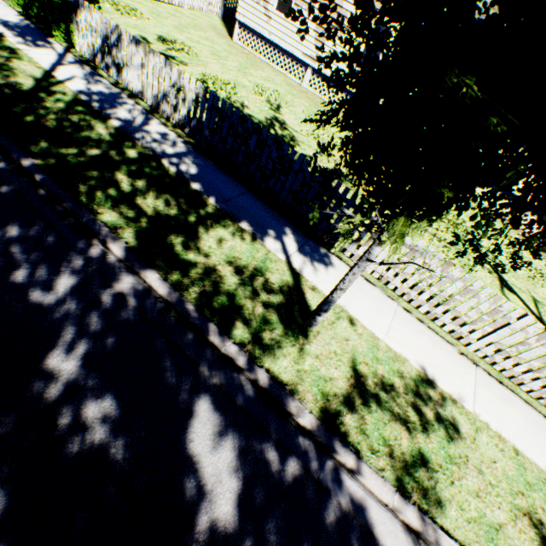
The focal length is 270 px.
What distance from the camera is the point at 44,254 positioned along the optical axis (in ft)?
12.0

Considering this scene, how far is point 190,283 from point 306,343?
1959 millimetres

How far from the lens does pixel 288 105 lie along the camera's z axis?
38.1 feet

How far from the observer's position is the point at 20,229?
3760 mm

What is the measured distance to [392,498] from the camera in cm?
319

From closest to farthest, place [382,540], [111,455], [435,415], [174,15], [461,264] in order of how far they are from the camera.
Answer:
[111,455] < [382,540] < [435,415] < [461,264] < [174,15]

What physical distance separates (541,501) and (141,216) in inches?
289

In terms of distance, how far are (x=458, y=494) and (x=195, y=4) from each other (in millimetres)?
23988

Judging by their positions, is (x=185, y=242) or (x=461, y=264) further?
(x=461, y=264)

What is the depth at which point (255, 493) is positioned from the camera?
285cm

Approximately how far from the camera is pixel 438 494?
11.2 feet

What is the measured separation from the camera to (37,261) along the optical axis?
11.7ft

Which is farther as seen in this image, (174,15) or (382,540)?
(174,15)

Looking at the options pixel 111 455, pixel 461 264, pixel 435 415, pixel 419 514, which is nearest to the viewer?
pixel 111 455

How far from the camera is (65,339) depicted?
311 centimetres

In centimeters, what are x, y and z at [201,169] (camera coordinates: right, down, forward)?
(-158, -230, 607)

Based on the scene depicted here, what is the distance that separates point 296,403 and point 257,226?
11.0ft

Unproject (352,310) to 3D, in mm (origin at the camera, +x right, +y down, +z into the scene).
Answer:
(1445, 688, 4945)

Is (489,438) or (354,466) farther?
(489,438)

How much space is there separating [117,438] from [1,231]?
124 inches

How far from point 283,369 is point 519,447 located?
4107 mm

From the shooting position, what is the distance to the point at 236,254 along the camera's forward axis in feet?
15.7

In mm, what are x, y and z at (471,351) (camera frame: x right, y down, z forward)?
(4056, 1614, 5582)
